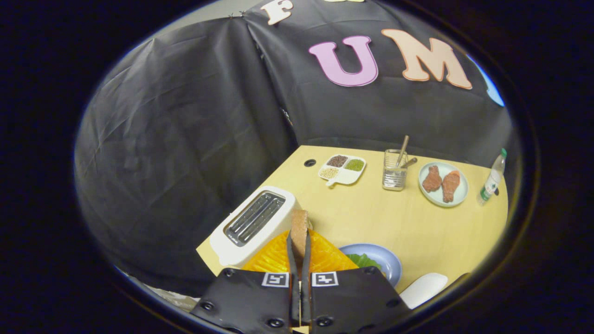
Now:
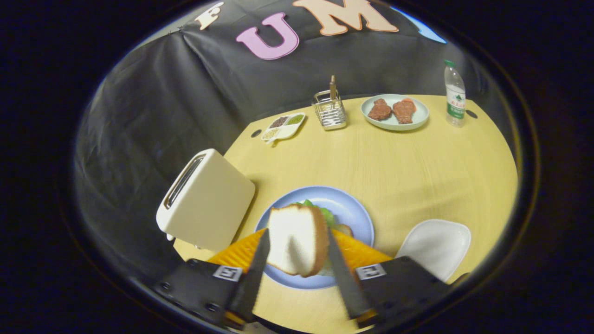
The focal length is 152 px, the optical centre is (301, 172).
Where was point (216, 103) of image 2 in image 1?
[272, 114]
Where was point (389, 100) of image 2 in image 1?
[442, 169]
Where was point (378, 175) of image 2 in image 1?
[414, 243]
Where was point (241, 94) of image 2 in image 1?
[300, 112]
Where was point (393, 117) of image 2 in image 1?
[441, 190]
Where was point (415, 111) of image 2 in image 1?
[458, 187]
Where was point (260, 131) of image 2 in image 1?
[314, 161]
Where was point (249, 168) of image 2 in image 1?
[303, 203]
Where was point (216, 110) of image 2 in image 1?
[270, 122]
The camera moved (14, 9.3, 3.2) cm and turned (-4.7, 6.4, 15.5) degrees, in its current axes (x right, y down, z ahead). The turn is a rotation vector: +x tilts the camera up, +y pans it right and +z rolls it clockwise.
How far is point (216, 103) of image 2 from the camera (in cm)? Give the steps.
Same point in image 1: (272, 114)
Lens distortion: too large to triangulate
Depth by eye ≈ 68.6 cm
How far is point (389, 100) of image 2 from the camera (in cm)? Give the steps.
Same point in image 1: (442, 169)
Lens distortion: too large to triangulate
Depth by eye ≈ 38.2 cm
